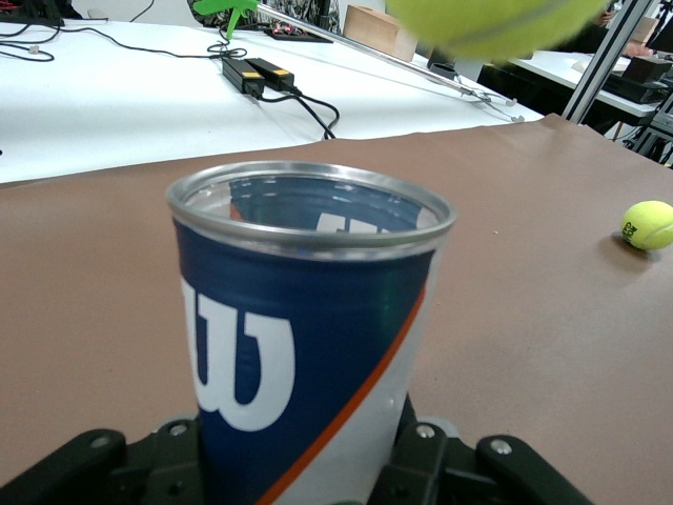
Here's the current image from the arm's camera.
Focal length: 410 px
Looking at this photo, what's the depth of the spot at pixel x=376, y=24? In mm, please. 1126 mm
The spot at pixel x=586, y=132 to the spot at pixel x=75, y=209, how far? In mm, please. 1045 mm
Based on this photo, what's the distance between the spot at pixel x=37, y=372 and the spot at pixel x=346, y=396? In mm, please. 262 mm
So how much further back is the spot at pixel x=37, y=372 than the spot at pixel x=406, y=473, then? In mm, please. 172 mm
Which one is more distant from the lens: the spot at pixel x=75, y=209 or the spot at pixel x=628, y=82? the spot at pixel x=628, y=82
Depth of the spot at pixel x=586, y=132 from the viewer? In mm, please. 959 mm
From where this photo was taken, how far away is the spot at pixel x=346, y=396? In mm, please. 96 mm
